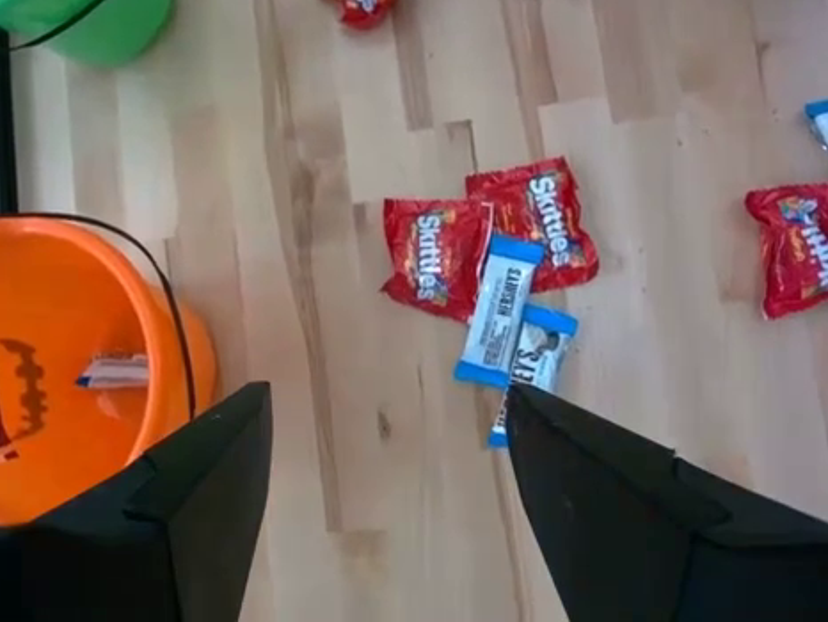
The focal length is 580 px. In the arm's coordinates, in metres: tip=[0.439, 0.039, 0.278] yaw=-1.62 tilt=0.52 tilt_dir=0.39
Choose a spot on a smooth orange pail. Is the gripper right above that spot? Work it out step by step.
Smooth orange pail: pixel (34, 382)
Going straight down, the gripper lands at: (457, 387)
Gap right in the picture ~ -0.282 m
Gap up in the picture ~ 0.003 m
Picture right, in the arm's axes = (cos(yaw), sin(yaw)) = (cos(-1.62), sin(-1.62)) = (-0.049, -0.999)
Picture up, in the arm's axes = (-sin(yaw), cos(yaw)) = (0.999, -0.049)
Move = gap right * picture right + gap up * picture up = -0.282 * (-0.049, -0.999) + 0.003 * (0.999, -0.049) = (0.017, 0.282) m
Goal = tip + move = (0.439, 0.039) + (0.017, 0.282) = (0.456, 0.321) m
Distance to move = sqrt(0.017**2 + 0.282**2) = 0.283 m
Lined up (within 0.02 m)? 0.283 >= 0.02, so no
